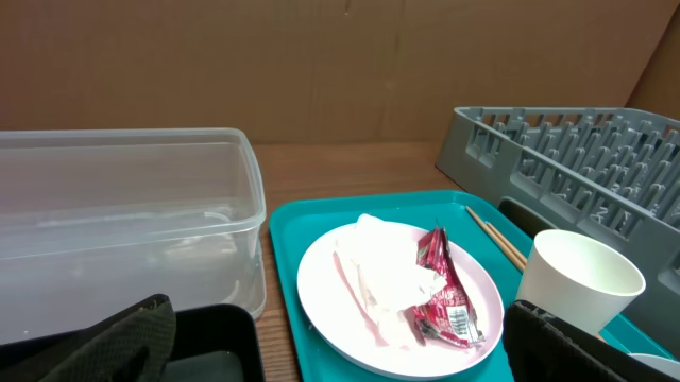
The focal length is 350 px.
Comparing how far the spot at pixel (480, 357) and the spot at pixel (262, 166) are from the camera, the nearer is the spot at pixel (480, 357).
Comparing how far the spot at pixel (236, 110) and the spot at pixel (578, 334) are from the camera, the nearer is the spot at pixel (578, 334).
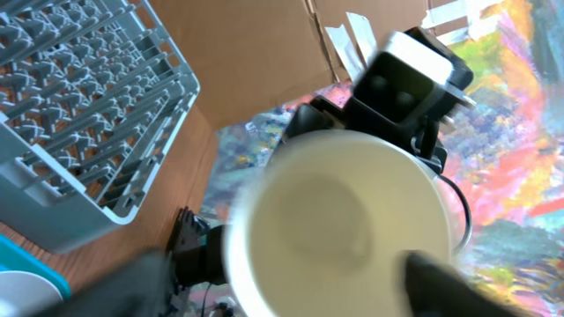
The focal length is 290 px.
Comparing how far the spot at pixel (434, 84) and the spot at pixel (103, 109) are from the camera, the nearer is the spot at pixel (434, 84).
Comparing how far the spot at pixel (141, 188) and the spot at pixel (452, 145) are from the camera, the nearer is the spot at pixel (141, 188).
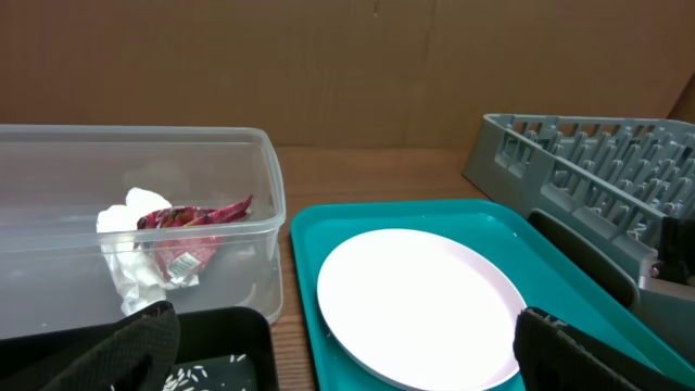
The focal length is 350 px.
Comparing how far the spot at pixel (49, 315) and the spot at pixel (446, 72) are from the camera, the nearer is the spot at pixel (49, 315).
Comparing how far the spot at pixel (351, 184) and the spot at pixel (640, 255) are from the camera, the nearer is the spot at pixel (640, 255).
